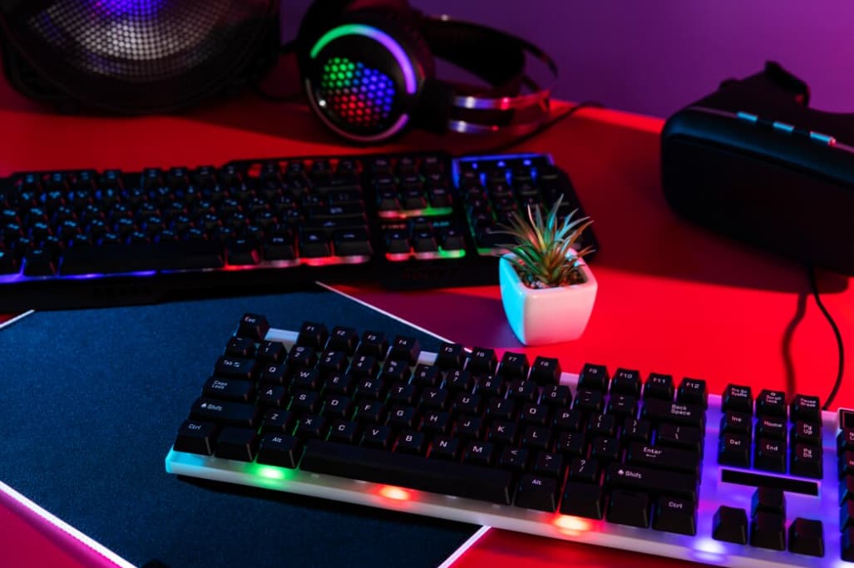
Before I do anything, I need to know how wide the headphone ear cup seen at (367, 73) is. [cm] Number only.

8.8

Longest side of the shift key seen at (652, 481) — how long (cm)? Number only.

4.7

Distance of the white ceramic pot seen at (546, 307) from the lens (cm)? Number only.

84.1

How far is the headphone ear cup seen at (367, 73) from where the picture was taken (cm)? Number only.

103.0

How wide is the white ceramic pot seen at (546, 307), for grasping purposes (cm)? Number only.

5.5

